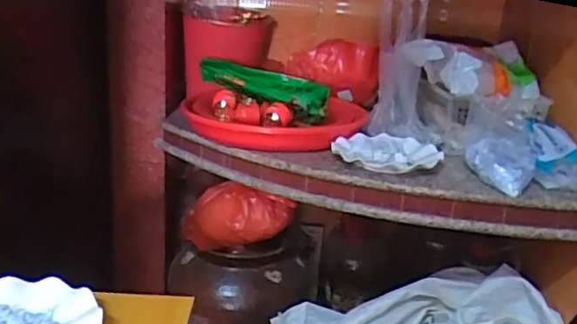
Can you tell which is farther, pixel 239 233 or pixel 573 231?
pixel 239 233

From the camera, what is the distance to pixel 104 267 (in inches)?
52.88

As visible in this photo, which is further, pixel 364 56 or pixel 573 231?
pixel 364 56

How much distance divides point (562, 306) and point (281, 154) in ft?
1.781

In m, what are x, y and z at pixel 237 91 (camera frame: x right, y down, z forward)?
(-0.102, -0.141, 1.111)

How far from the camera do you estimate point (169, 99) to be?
117.2 cm

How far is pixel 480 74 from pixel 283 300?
60.3cm

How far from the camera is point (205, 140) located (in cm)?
105.6

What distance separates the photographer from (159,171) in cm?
122.8

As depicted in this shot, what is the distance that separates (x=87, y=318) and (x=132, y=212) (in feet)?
2.305

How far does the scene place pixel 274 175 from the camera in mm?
934

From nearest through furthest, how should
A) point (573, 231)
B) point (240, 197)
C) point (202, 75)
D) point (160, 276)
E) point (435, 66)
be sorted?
point (573, 231), point (435, 66), point (240, 197), point (202, 75), point (160, 276)

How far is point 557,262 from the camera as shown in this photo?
1.003 meters

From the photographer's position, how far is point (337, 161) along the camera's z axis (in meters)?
0.920

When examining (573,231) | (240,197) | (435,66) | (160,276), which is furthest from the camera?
(160,276)

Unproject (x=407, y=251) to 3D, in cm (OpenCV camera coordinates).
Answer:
(29.5, 22.1, 136.9)

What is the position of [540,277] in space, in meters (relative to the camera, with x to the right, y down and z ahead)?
(0.471, 0.216, 1.027)

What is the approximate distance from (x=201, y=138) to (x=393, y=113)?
1.207ft

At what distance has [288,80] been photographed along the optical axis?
3.506 feet

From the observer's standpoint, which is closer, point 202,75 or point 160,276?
point 202,75

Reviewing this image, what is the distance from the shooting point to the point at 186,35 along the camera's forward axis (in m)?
1.309

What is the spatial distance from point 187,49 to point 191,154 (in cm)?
35.8

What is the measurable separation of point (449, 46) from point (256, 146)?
1.230ft
